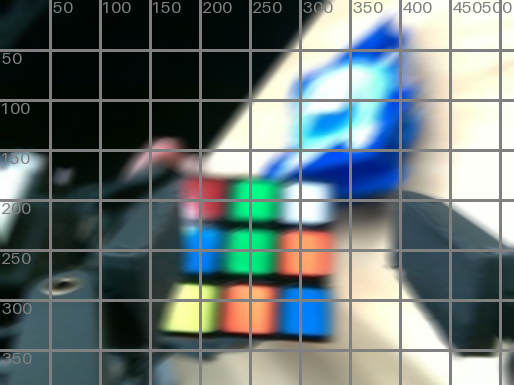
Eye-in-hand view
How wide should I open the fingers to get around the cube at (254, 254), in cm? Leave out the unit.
2.3
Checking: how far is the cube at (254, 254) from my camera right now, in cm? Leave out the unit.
15.4
